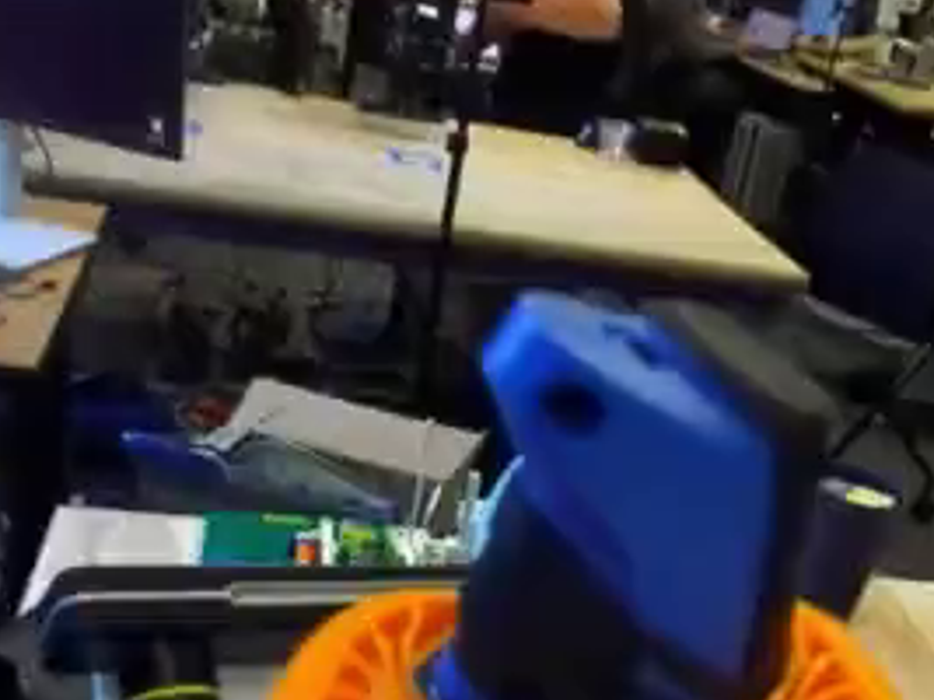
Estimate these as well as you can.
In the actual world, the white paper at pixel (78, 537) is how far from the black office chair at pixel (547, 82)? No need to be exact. About 4.12 m.
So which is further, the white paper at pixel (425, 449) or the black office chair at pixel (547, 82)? The black office chair.
